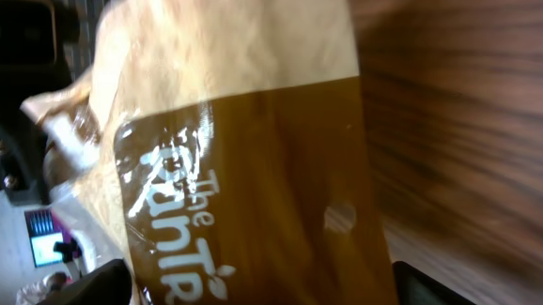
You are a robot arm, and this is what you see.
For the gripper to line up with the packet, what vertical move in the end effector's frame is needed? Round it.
Up 0.03 m
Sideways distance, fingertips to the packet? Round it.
Left 0.01 m
